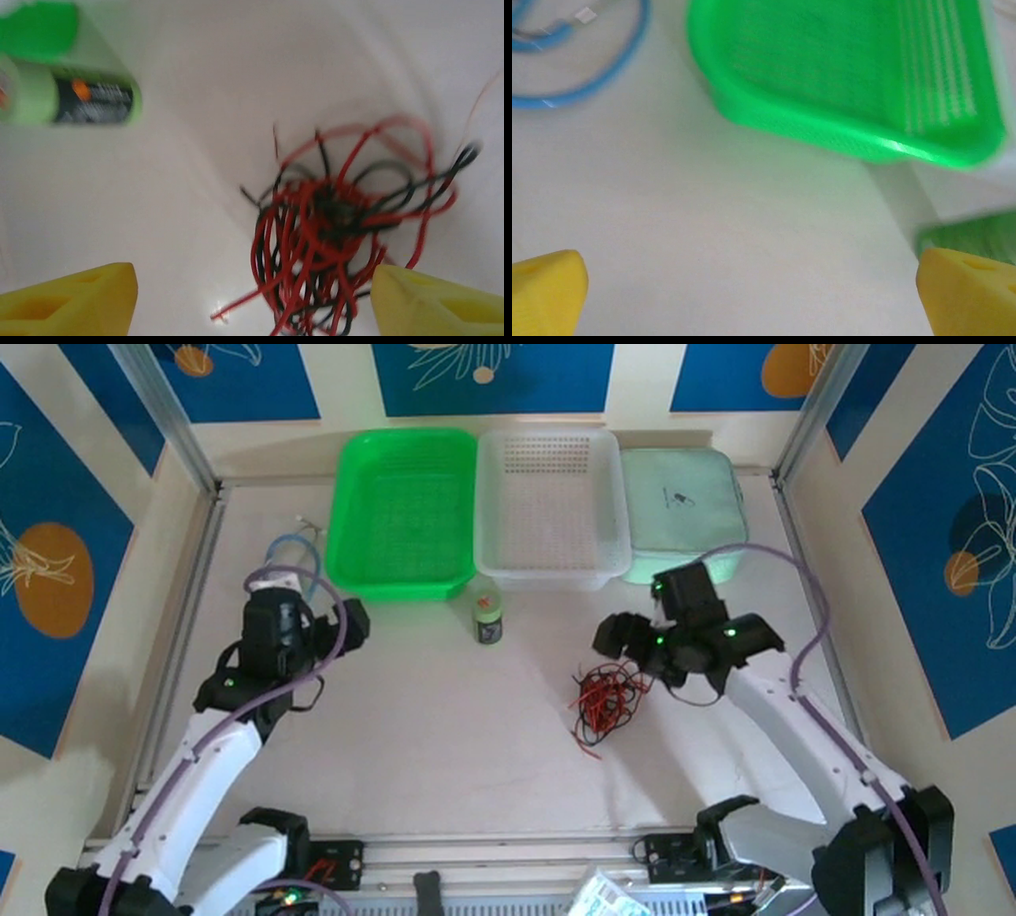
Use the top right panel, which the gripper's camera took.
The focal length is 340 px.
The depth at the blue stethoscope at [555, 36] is 0.283 m.
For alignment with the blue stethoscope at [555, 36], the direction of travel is left.
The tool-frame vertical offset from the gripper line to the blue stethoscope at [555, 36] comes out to 0.028 m up.
